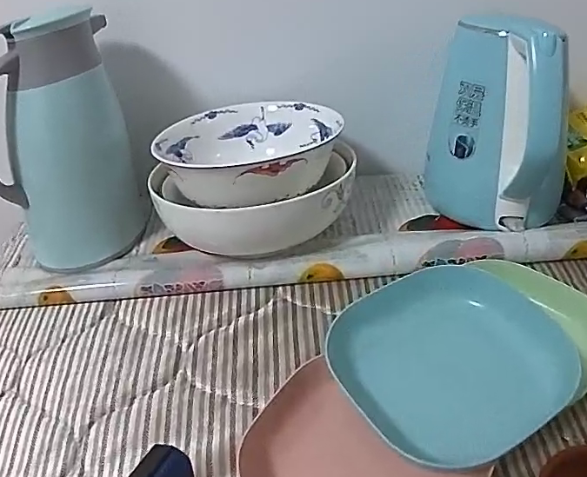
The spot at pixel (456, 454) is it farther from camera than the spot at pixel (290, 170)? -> No.
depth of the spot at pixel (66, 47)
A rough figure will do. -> That's 16 inches.
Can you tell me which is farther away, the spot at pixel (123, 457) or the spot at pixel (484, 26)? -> Probably the spot at pixel (484, 26).
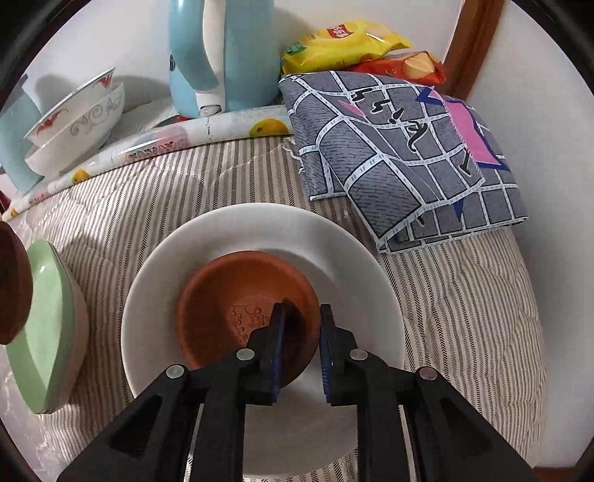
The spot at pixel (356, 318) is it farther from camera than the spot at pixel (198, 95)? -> No.
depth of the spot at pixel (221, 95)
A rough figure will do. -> That's 7 inches.
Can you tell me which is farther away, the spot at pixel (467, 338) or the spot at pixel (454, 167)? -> Probably the spot at pixel (454, 167).
